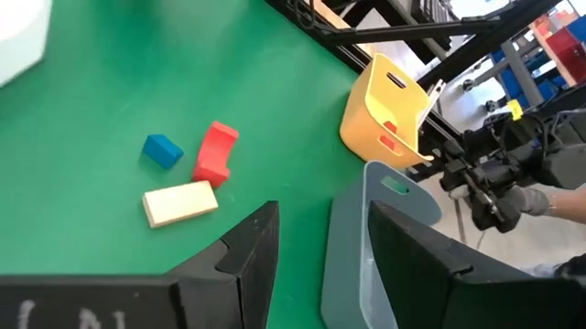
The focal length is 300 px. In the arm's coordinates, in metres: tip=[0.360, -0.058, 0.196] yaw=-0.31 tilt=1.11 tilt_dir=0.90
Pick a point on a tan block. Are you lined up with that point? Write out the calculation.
Tan block: pixel (181, 203)
Going straight down, the gripper lands at: (170, 309)
Error right in the image ≈ -0.014 m, after correcting for the viewing angle (in raw pixels, the point is right of the landing spot)
Error up in the image ≈ 0.086 m
Image right, in the arm's axes = (cos(yaw), sin(yaw)) = (cos(-0.31), sin(-0.31)) = (0.952, -0.305)
Image up, in the arm's axes = (-sin(yaw), cos(yaw)) = (0.305, 0.952)
Move = error right · image right + error up · image up = -0.014 · (0.952, -0.305) + 0.086 · (0.305, 0.952) = (0.013, 0.086) m
Target = tip + move = (0.360, -0.058) + (0.013, 0.086) = (0.373, 0.028) m
Length of the move = √(0.013² + 0.086²) = 0.087 m
Lined up (within 0.02 m)? 0.087 ≥ 0.02, so no
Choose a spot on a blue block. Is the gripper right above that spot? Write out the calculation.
Blue block: pixel (163, 151)
Going straight down, the gripper lands at: (170, 309)
Error right in the image ≈ -0.044 m
Error up in the image ≈ 0.127 m
Image right, in the arm's axes = (cos(yaw), sin(yaw)) = (cos(-0.31), sin(-0.31)) = (0.952, -0.305)
Image up, in the arm's axes = (-sin(yaw), cos(yaw)) = (0.305, 0.952)
Move = error right · image right + error up · image up = -0.044 · (0.952, -0.305) + 0.127 · (0.305, 0.952) = (-0.003, 0.134) m
Target = tip + move = (0.360, -0.058) + (-0.003, 0.134) = (0.357, 0.076) m
Length of the move = √((-0.003)² + 0.134²) = 0.134 m
Lined up (within 0.02 m)? 0.134 ≥ 0.02, so no
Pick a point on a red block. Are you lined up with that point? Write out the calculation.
Red block: pixel (215, 154)
Going straight down, the gripper lands at: (170, 309)
Error right in the image ≈ 0.005 m
Error up in the image ≈ 0.146 m
Image right, in the arm's axes = (cos(yaw), sin(yaw)) = (cos(-0.31), sin(-0.31)) = (0.952, -0.305)
Image up, in the arm's axes = (-sin(yaw), cos(yaw)) = (0.305, 0.952)
Move = error right · image right + error up · image up = 0.005 · (0.952, -0.305) + 0.146 · (0.305, 0.952) = (0.049, 0.137) m
Target = tip + move = (0.360, -0.058) + (0.049, 0.137) = (0.409, 0.079) m
Length of the move = √(0.049² + 0.137²) = 0.145 m
Lined up (within 0.02 m)? 0.145 ≥ 0.02, so no
